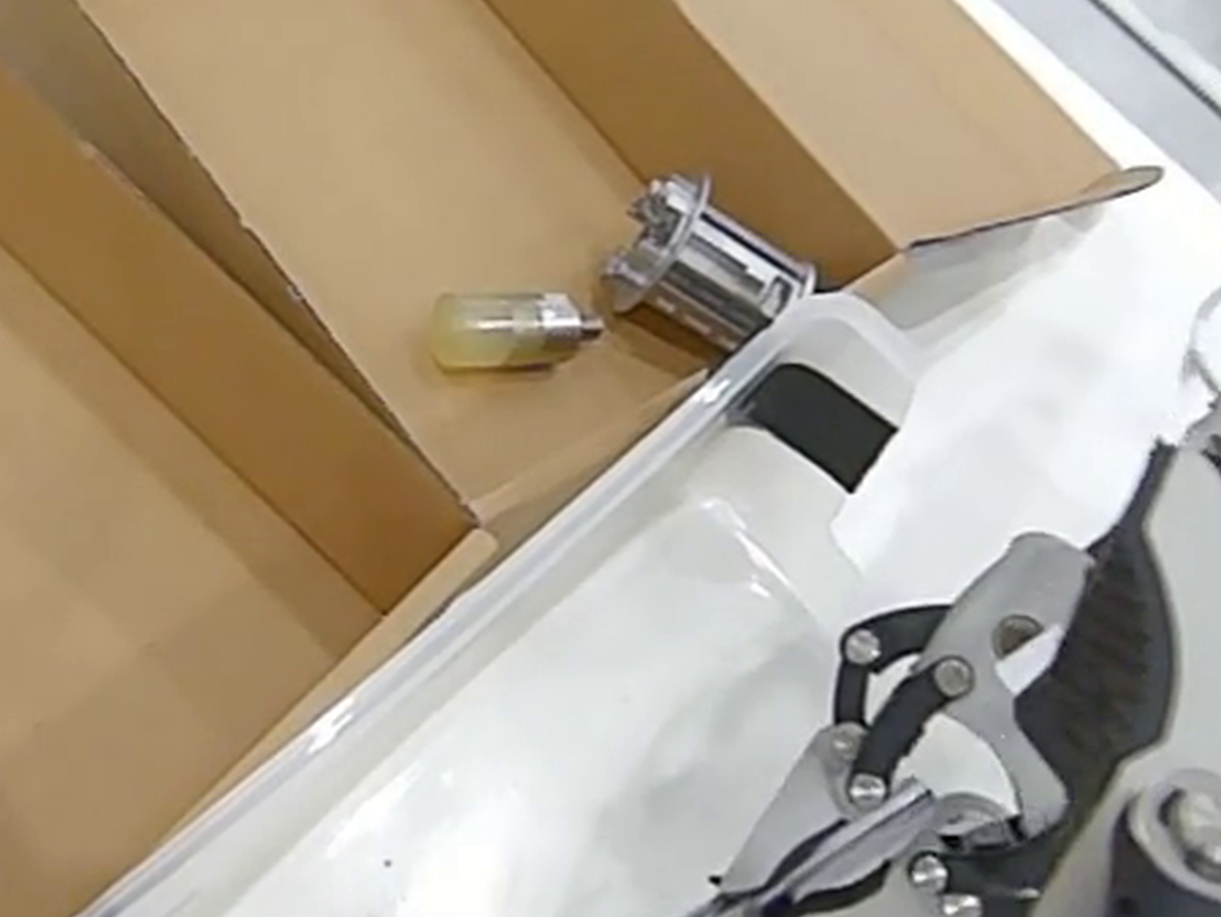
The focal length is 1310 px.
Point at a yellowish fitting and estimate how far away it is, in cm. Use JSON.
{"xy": [470, 324], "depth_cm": 42.5}
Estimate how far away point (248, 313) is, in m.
0.346
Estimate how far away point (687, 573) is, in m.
0.425
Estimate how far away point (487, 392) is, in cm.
43.6
